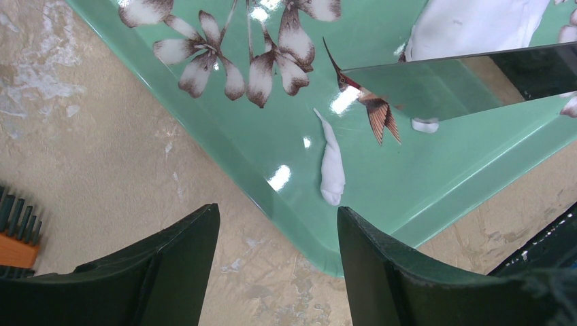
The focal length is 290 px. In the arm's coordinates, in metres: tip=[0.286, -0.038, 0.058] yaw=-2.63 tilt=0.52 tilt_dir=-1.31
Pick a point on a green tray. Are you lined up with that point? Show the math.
Green tray: pixel (419, 181)
Spot straight below the gripper: (270, 178)
Error right in the image: about 0.109 m
Error up in the image: about -0.010 m
Image right, in the arm's axes = (cos(yaw), sin(yaw)) = (cos(-2.63), sin(-2.63)) = (-0.872, -0.490)
Image up, in the arm's axes = (-sin(yaw), cos(yaw)) = (0.490, -0.872)
Move = error right * image right + error up * image up = 0.109 * (-0.872, -0.490) + (-0.010) * (0.490, -0.872) = (-0.100, -0.045) m
Target = tip + move = (0.286, -0.038) + (-0.100, -0.045) = (0.186, -0.083) m
Distance to move = sqrt((-0.100)^2 + (-0.045)^2) = 0.110 m
Lined up (within 0.02 m)? 0.110 >= 0.02, so no
